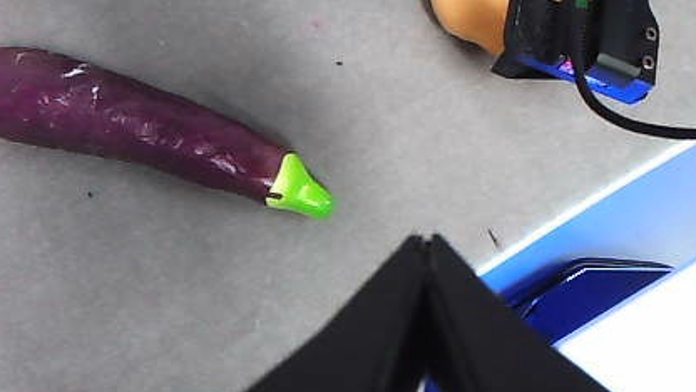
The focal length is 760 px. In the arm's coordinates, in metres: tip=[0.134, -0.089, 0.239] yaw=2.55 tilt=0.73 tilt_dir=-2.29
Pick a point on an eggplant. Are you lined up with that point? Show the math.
Eggplant: pixel (136, 121)
Going straight down, the gripper lands at: (369, 357)
Gap right in the image ≈ -0.102 m
Gap up in the image ≈ 0.092 m
Image right, in the arm's axes = (cos(yaw), sin(yaw)) = (cos(2.55), sin(2.55)) = (-0.830, 0.558)
Image up, in the arm's axes = (-sin(yaw), cos(yaw)) = (-0.558, -0.830)
Move = gap right × image right + gap up × image up = -0.102 × (-0.830, 0.558) + 0.092 × (-0.558, -0.830) = (0.033, -0.133) m
New position = tip + move = (0.134, -0.089) + (0.033, -0.133) = (0.167, -0.222) m
Length of the move = √(0.033² + (-0.133)²) = 0.137 m
Lined up (within 0.02 m)? 0.137 ≥ 0.02, so no
